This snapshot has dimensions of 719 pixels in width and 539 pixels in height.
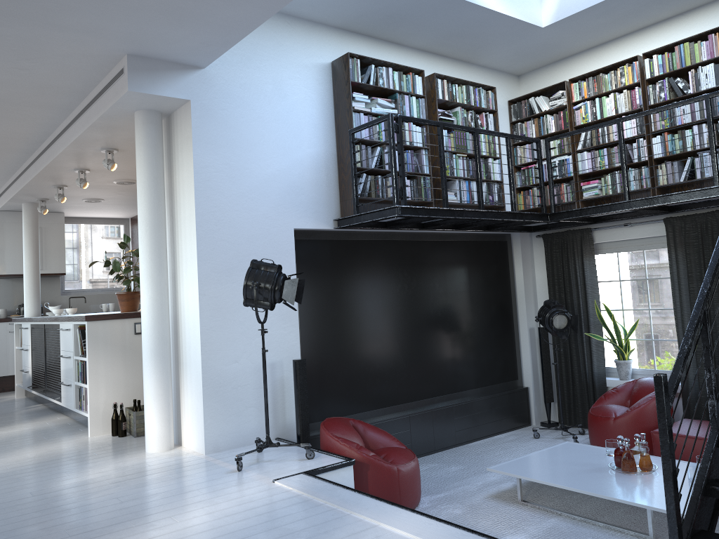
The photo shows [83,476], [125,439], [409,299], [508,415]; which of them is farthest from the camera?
[508,415]

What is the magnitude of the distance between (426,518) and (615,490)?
1.89 m

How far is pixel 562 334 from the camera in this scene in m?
6.85

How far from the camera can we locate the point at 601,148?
23.7ft

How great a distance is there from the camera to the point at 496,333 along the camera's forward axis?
7677 millimetres

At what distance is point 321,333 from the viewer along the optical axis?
610cm

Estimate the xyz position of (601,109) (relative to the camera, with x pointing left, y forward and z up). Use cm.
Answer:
(-275, 707, 154)

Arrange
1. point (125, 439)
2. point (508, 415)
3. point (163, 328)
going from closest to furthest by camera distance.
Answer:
point (163, 328), point (125, 439), point (508, 415)

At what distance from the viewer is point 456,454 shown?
665cm

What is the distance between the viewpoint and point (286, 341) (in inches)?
225

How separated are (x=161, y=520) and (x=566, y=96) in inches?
244

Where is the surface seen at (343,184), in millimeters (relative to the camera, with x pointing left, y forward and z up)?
(157, 6185, 593)

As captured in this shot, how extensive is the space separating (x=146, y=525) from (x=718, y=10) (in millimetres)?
6879

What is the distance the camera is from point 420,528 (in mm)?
3236

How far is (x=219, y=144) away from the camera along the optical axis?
5.50m

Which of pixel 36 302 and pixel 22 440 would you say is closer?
pixel 22 440

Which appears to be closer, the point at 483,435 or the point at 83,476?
the point at 83,476

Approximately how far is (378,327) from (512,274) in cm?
232

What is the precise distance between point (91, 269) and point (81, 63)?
7378mm

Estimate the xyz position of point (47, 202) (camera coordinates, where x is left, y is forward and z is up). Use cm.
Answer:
(498, 992, 67)

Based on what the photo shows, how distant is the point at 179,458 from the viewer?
5070mm

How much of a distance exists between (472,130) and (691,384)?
3.46 metres
